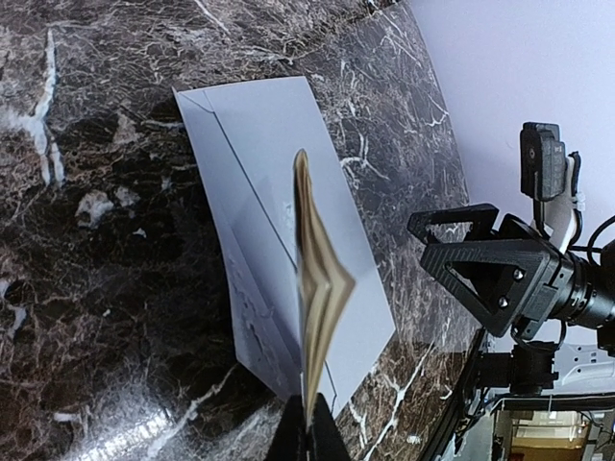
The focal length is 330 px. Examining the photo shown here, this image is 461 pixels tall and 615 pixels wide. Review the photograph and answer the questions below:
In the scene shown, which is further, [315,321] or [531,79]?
[531,79]

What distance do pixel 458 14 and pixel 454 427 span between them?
0.782m

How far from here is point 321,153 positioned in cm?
22.5

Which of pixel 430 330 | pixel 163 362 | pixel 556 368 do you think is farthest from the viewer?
pixel 556 368

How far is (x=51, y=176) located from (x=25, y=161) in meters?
0.012

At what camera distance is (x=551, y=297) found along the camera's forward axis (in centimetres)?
17.3

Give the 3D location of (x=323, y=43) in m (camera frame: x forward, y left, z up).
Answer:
(0.252, -0.021, 0.162)

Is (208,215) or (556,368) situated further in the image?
(556,368)

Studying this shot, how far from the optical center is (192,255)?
14.3cm

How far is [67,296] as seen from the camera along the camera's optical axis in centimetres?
9.9

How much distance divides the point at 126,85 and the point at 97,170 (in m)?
0.042

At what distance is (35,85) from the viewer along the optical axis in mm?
92

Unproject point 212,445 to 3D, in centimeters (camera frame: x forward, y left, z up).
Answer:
(8.0, 2.5, -6.2)

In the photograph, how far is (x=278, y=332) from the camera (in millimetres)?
173

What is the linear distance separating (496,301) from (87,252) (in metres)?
0.228

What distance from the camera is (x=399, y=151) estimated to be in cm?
33.2

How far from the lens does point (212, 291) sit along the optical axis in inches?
5.83

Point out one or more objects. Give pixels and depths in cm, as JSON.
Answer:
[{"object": "letter", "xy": [314, 288], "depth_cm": 9.6}, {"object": "envelope", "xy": [274, 134], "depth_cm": 19.0}]
